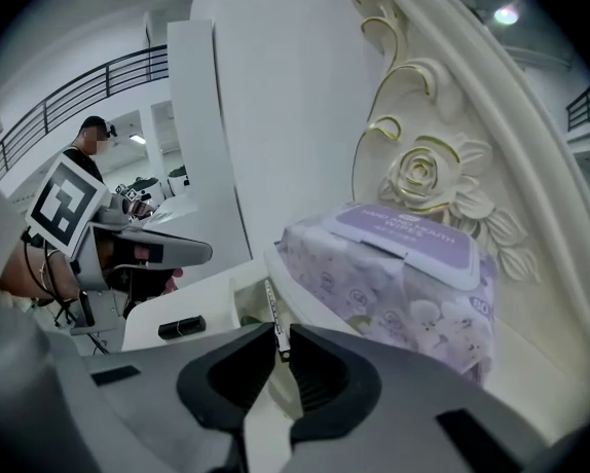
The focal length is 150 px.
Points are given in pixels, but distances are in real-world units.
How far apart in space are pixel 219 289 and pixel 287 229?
215mm

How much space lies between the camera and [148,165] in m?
1.98

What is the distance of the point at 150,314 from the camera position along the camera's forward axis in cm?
20.1

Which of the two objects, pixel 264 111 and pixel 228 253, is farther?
pixel 228 253

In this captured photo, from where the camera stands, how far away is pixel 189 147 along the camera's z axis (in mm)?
655

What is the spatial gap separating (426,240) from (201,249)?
197mm

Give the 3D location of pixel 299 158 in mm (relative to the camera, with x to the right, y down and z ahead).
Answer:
(11, -168, 319)

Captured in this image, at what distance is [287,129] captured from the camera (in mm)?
316

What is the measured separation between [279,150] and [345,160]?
214 mm

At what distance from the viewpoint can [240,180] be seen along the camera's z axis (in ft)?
2.54

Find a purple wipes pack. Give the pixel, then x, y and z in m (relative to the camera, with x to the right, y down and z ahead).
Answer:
(399,275), at (0.048, 0.017, 0.064)

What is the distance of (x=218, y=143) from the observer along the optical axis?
2.386ft

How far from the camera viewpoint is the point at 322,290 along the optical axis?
11.0 cm

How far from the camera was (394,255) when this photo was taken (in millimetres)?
70

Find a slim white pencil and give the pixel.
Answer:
(271, 308)

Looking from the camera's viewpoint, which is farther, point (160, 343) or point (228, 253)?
point (228, 253)

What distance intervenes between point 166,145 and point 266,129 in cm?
470.2

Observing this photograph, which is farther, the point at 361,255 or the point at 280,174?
the point at 280,174

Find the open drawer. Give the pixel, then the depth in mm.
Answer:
(236,294), 161 mm

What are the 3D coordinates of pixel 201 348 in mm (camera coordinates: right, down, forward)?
(-46, 55, 59)
